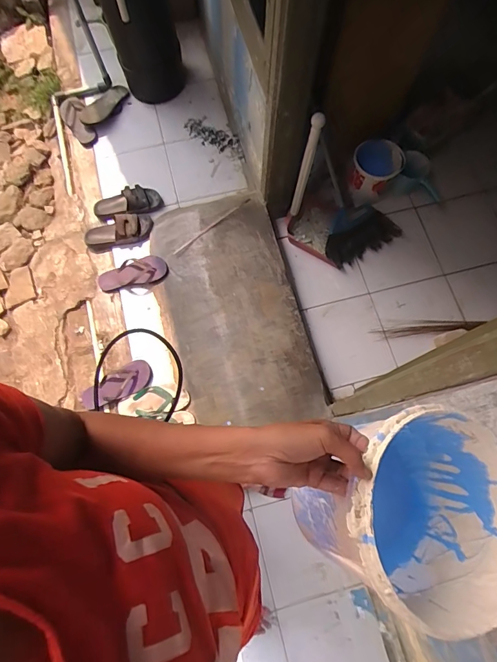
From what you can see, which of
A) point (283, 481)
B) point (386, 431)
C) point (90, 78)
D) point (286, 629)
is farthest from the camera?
point (90, 78)

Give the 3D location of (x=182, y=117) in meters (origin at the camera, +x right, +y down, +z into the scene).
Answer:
(-0.286, -0.931, 1.685)

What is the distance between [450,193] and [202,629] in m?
1.93

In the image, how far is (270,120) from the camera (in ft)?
3.80

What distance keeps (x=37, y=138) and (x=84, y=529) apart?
6.482ft

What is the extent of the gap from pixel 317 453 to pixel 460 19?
1564 millimetres

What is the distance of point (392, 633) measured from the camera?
1188 mm

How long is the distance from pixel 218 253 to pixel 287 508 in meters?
0.94

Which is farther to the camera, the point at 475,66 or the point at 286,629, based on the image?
the point at 475,66

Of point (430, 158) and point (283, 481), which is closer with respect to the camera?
point (283, 481)

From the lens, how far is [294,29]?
2.922ft

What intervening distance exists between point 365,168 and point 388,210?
0.21 metres

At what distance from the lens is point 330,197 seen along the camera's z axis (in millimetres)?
1649

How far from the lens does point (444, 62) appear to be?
137.1 cm

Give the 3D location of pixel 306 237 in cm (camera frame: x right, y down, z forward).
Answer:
(23.8, -38.8, 159.4)

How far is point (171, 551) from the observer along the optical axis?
10.43 inches

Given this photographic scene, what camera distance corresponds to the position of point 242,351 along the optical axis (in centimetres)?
136.8

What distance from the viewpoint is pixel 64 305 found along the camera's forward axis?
1.52 metres

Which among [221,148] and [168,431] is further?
[221,148]

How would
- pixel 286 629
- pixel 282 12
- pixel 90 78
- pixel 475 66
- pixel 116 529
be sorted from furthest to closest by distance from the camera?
pixel 90 78 > pixel 475 66 > pixel 286 629 > pixel 282 12 > pixel 116 529

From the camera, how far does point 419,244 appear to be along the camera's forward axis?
1.63m

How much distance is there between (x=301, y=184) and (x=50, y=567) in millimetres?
1407

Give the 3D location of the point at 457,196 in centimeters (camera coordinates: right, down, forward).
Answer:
(94.2, -60.5, 173.6)
